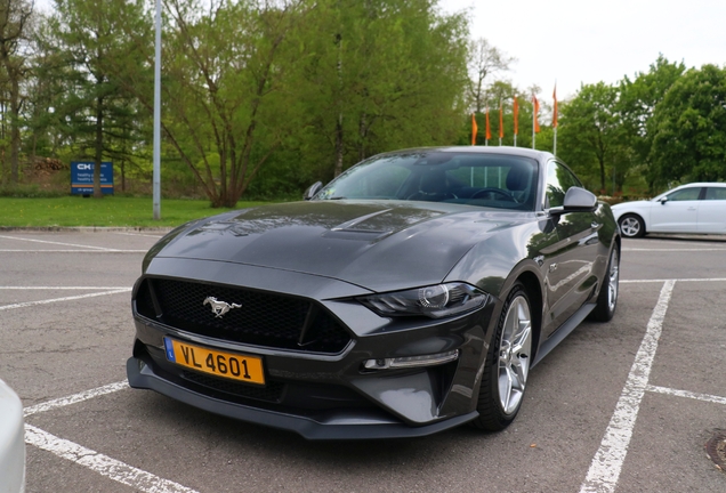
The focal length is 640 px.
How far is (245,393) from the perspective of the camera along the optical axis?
269cm

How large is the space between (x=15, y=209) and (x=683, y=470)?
884 inches

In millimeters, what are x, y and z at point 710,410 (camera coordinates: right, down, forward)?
(1880, 886, 3473)

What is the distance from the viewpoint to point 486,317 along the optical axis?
9.07 ft

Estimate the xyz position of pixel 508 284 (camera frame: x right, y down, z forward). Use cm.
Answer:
(67, 18, 298)

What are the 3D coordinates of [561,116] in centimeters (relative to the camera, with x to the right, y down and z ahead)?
(1771, -1159, 5744)

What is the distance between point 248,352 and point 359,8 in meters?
30.2

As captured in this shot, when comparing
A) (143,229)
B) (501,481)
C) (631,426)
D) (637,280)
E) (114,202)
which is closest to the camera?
(501,481)

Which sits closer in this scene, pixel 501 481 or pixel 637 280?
pixel 501 481

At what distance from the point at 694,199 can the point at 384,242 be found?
579 inches

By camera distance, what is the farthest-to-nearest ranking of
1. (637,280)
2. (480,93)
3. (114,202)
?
(480,93) → (114,202) → (637,280)

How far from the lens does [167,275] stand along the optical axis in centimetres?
291

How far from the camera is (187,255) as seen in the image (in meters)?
3.01

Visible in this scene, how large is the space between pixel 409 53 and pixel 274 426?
2936 centimetres

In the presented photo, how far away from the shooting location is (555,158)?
16.1ft

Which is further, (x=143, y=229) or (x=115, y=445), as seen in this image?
(x=143, y=229)

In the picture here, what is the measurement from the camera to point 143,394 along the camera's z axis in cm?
343

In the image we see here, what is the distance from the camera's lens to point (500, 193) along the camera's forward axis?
4.13 meters

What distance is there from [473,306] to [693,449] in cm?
127

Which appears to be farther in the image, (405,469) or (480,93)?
(480,93)

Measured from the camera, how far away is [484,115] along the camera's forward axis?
5497cm

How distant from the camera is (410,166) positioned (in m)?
4.51

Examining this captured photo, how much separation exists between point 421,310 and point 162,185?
37480 mm
